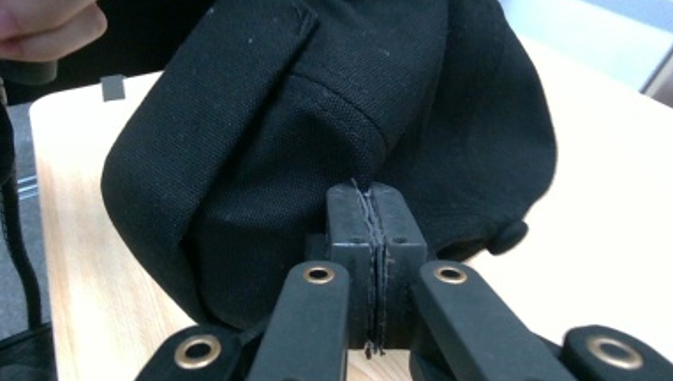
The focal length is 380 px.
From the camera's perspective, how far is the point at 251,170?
0.117 m

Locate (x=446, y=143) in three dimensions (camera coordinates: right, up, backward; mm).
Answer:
(45, 19, -157)

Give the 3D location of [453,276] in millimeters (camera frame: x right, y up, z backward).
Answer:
(21, -15, -70)

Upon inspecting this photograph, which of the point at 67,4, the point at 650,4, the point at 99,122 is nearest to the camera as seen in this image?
the point at 67,4

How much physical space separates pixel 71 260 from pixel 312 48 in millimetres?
221

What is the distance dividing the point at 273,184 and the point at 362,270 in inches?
2.00

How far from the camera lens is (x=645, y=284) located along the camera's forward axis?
25.9 cm

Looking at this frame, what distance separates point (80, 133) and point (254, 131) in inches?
11.64

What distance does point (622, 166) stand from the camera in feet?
1.149

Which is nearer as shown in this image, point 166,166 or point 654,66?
point 166,166

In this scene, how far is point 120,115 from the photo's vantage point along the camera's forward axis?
1.157 ft

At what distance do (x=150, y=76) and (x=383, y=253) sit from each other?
41.0cm

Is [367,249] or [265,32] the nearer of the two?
[367,249]

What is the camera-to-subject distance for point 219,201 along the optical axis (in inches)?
4.60

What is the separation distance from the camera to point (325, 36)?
0.117m

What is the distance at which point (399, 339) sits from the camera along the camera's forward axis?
0.083 metres

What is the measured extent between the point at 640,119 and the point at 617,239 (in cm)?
20.5

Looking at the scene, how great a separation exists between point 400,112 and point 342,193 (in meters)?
0.039

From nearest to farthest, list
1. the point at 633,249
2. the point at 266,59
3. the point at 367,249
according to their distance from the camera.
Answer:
1. the point at 367,249
2. the point at 266,59
3. the point at 633,249

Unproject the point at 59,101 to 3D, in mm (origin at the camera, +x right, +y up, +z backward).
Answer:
(-269, 86, -361)

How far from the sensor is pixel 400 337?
83mm

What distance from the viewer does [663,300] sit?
251 mm

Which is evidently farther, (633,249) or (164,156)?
(633,249)
